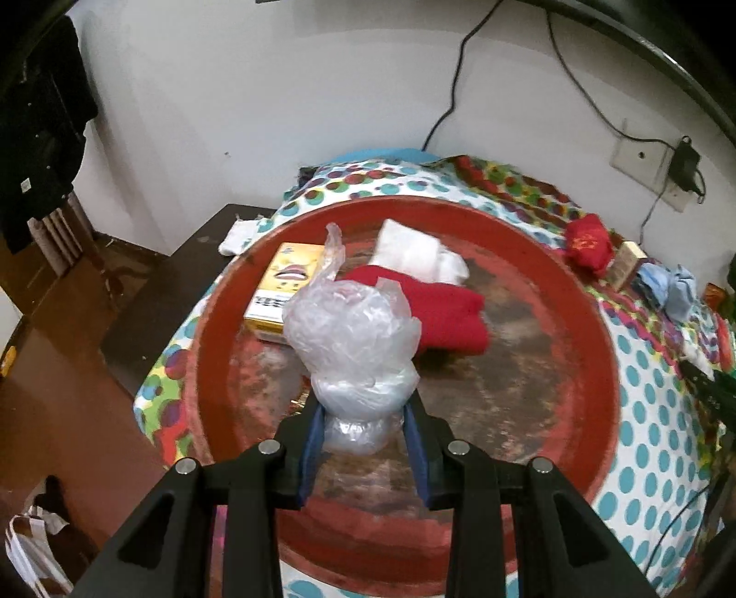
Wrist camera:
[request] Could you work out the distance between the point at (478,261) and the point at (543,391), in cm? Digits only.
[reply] 14.4
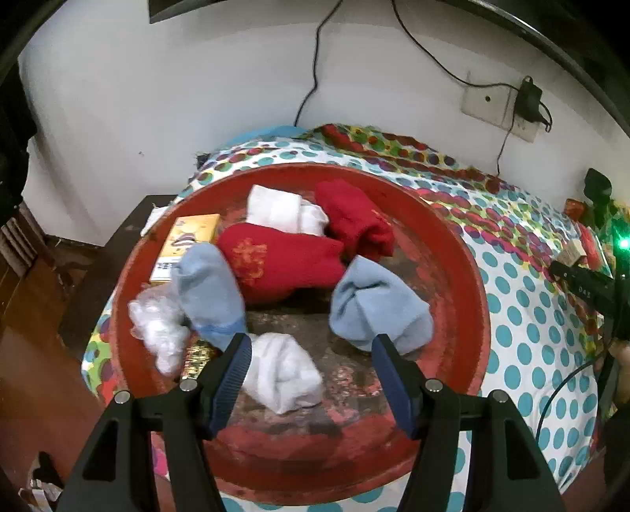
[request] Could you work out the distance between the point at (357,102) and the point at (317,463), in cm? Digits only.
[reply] 47.1
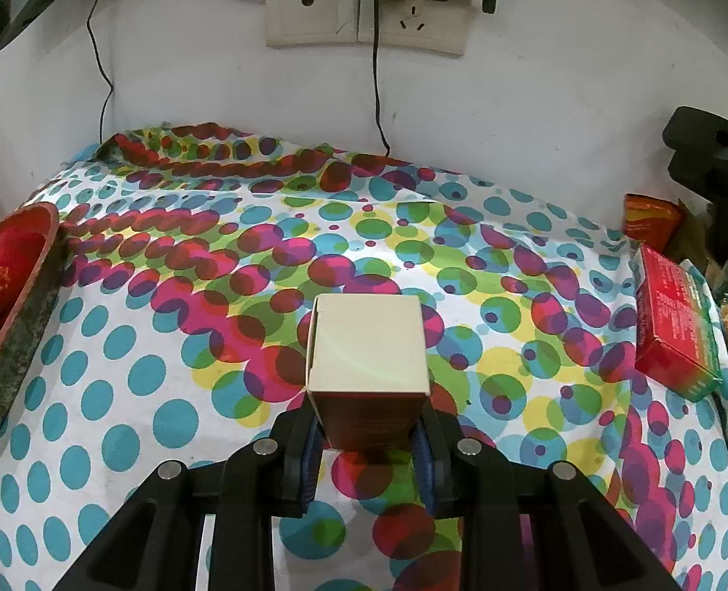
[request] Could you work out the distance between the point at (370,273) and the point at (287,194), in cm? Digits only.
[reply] 11.2
